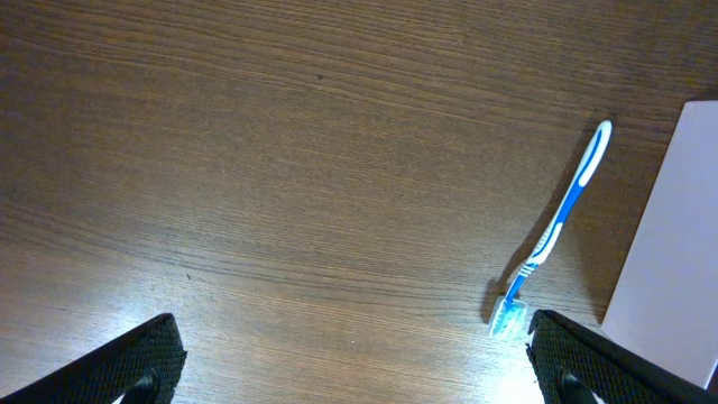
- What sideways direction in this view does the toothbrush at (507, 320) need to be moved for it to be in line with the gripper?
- Left
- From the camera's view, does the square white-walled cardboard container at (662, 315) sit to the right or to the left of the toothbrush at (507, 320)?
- Right
